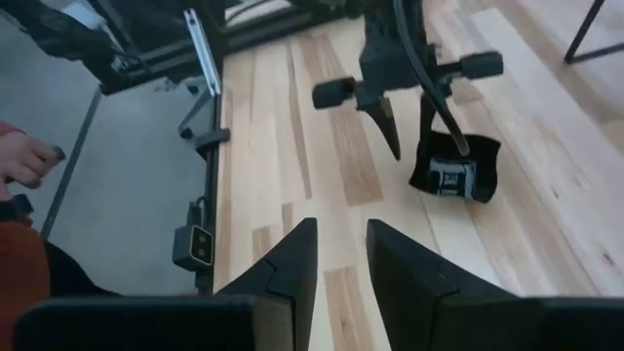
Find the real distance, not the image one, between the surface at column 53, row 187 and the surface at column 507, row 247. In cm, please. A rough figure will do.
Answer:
239cm
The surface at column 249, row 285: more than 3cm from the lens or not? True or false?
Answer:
true
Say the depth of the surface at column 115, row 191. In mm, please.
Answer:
1740mm
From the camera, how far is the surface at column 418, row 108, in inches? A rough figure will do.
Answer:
18in
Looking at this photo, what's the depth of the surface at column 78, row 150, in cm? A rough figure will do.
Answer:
205cm
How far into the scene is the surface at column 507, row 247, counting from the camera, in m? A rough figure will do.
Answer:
0.33m
